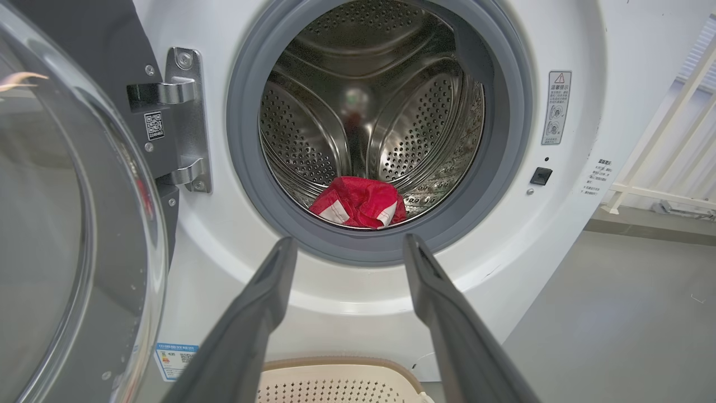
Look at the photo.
Are the camera and point (384, 33) separated by more than 0.76m?
a: Yes b: No
Answer:
b
does the steel drum at (369, 112) sit further than 1.3m away from the lens
a: No b: Yes
Answer:
a
How far away from the viewer does point (612, 380) sit?
a: 0.17m b: 0.32m c: 0.58m
Answer:
c
Does point (94, 32) or point (495, 192) sit farther from the camera?
a: point (495, 192) b: point (94, 32)
Answer:
a
Estimate how far from the lens point (592, 82) is.
a: 0.27m b: 0.13m
Answer:
a
how far away is point (296, 123) from the camera in this shot
a: 0.60m b: 0.39m c: 0.26m
Answer:
a
